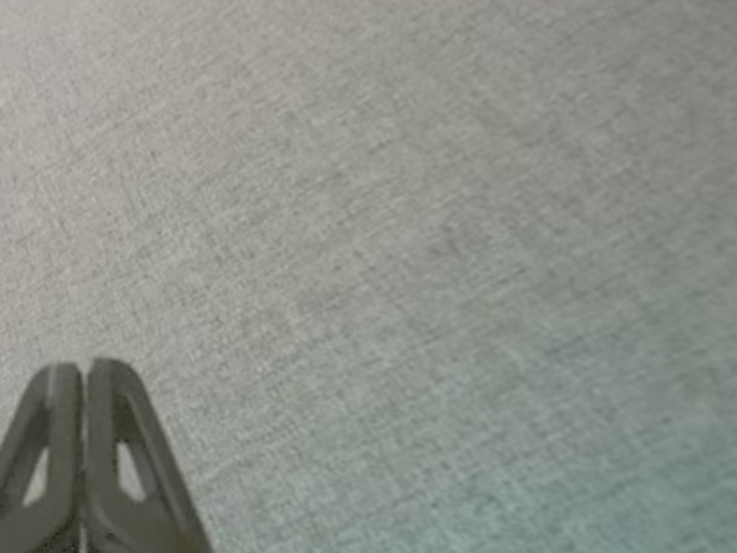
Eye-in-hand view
Say the depth of the surface at column 13, row 6. (Unit: centimeters)

32.9 centimetres.

What's nearer the camera in this picture, the surface at column 302, row 15 or the surface at column 585, row 241?

The surface at column 585, row 241.

How far is the surface at column 477, row 140 from where the picture was taken? (Unit: centimeters)

18.3 centimetres.

